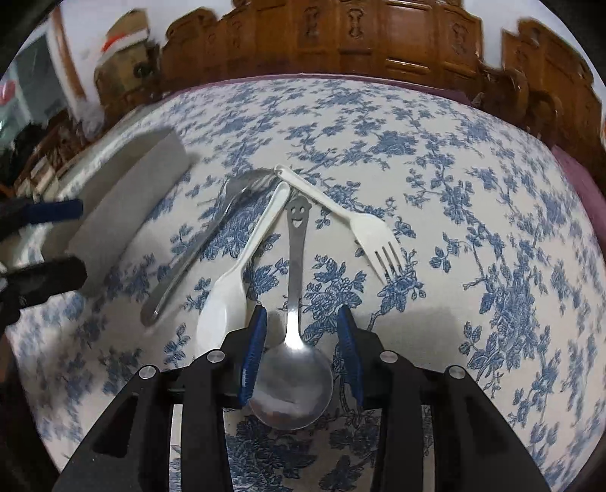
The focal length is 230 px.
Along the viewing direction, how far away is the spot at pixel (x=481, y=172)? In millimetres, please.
193 mm
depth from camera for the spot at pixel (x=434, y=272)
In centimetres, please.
13.7 cm
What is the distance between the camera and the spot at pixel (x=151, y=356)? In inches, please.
4.9 in
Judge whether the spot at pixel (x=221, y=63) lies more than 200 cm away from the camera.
no
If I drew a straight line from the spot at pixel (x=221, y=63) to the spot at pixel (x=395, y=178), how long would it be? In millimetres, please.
1514 mm
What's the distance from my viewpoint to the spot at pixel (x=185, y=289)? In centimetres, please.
15.2 cm
